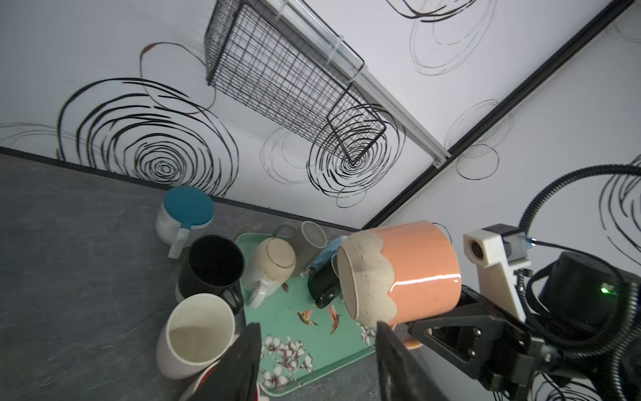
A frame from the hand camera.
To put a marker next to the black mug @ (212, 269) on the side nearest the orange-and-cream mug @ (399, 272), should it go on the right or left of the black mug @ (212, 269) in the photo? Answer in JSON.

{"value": "right"}

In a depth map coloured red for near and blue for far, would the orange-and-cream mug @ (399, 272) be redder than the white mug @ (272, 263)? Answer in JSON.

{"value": "yes"}

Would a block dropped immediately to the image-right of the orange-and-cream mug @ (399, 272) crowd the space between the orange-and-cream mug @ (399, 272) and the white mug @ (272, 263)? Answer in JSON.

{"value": "no"}

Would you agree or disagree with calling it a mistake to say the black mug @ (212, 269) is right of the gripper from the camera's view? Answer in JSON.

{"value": "agree"}

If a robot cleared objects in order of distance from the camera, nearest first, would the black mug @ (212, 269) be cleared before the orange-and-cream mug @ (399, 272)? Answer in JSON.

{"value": "no"}

